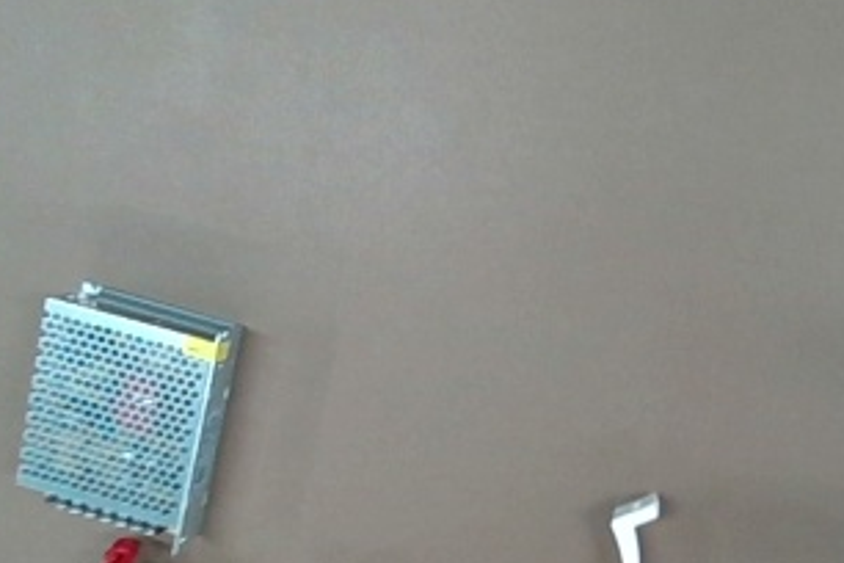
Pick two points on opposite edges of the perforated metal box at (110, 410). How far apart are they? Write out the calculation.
Real span ≈ 10.6 cm
Opposite edges: (31, 394), (220, 434)
Span in pixels = √((220 - 31)² + (434 - 394)²) = 193 px
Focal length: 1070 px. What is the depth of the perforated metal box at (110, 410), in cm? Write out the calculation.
Depth = focal length × real span / span in pixels = 1070 × 10.6 / 193 = 58.8 cm
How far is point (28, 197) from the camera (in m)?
0.60
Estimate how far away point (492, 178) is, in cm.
57.5
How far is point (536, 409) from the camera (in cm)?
59.5
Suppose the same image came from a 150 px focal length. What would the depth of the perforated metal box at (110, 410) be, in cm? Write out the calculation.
Depth = focal length × real span / span in pixels = 150 × 10.6 / 193 = 8.2 cm
